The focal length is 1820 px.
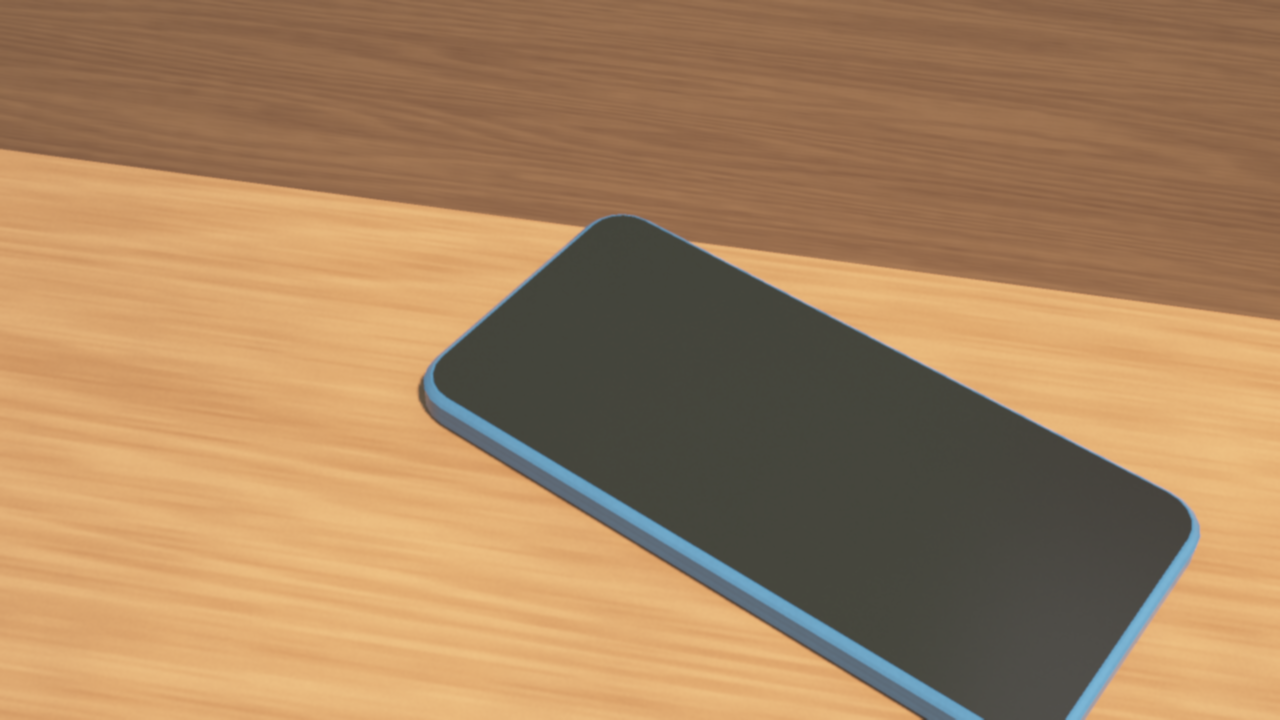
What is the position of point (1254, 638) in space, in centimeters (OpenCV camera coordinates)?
(11.9, 5.4, 35.3)

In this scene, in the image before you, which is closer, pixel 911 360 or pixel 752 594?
pixel 752 594

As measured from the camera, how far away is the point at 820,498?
36.3cm

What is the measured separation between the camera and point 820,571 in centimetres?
35.1

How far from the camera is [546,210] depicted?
1.51 m

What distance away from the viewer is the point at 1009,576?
0.35 metres

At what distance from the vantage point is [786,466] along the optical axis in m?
0.37

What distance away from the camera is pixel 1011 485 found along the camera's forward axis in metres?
0.37

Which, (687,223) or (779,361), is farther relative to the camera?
(687,223)

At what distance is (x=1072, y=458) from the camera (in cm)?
37.2

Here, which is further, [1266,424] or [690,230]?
[690,230]

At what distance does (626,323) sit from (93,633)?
5.01 inches

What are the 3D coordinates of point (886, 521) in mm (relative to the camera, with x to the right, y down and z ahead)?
(49, 32, 360)

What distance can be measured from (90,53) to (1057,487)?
142.8 centimetres

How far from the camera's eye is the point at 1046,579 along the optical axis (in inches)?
13.81

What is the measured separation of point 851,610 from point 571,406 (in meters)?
0.07

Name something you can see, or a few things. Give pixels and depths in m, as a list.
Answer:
- phone [819,476]: 0.367 m

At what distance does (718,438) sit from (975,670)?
0.07m
